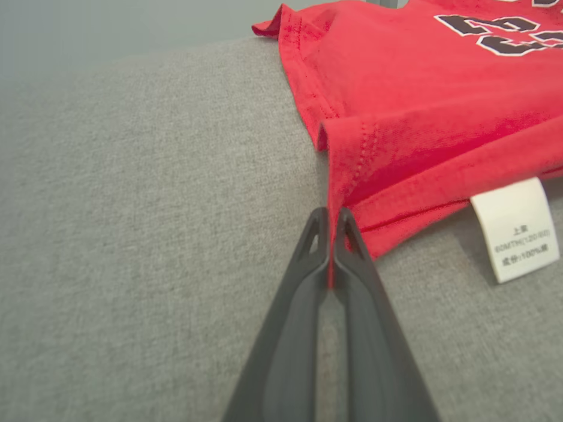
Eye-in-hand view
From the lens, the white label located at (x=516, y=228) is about 8.9 centimetres away.
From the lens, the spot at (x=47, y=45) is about 49.9 centimetres away.
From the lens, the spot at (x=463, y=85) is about 14.6 centimetres away.
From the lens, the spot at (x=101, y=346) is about 10.8 centimetres away.
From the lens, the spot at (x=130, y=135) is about 18.0 centimetres away.
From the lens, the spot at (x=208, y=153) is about 16.0 centimetres away.
